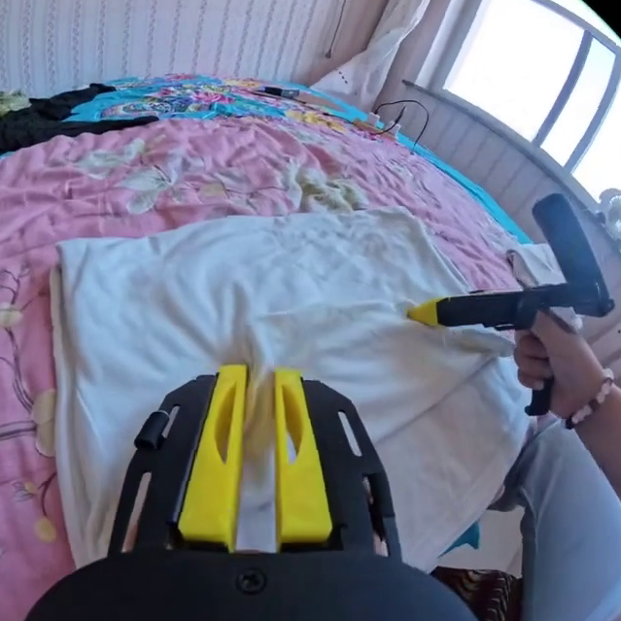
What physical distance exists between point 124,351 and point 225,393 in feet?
0.370

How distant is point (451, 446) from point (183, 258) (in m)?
0.296

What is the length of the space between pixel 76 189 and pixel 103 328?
0.269m

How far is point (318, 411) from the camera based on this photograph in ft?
0.305

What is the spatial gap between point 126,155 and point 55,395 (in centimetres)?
41.6

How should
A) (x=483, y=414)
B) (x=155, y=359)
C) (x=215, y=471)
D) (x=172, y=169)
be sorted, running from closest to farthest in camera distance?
(x=215, y=471), (x=155, y=359), (x=483, y=414), (x=172, y=169)

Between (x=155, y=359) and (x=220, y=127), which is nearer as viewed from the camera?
(x=155, y=359)

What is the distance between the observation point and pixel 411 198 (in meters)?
0.584

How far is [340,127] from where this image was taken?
0.923 m

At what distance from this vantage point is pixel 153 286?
200 mm

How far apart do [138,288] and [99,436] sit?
4.81 inches

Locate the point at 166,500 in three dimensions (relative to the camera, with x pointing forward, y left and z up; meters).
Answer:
(0.052, 0.036, -0.048)

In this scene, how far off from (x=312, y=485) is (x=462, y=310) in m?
0.237

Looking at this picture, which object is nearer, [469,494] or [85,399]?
[85,399]

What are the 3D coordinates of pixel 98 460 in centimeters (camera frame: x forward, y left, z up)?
(10.7, 11.8, -8.0)

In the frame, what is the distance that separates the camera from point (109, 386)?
0.138m

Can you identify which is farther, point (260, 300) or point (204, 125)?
point (204, 125)

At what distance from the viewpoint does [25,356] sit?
0.414 ft

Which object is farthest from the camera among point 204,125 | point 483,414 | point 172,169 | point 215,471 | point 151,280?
point 204,125

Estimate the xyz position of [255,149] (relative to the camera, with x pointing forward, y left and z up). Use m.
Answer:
(0.483, 0.093, 0.315)

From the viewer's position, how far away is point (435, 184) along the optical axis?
2.545 feet

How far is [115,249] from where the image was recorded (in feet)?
0.671

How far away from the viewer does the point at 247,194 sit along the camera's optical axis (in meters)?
0.368
